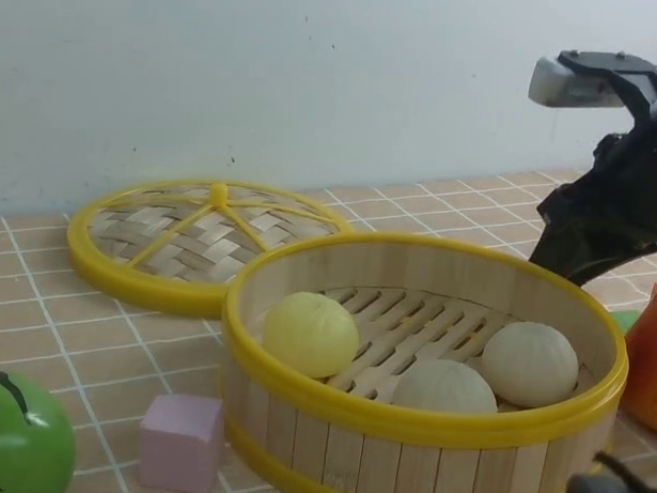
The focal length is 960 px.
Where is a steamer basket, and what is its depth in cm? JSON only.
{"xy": [426, 426], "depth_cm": 44.0}
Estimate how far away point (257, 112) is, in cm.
83.4
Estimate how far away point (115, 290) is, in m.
0.664
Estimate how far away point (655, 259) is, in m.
0.814
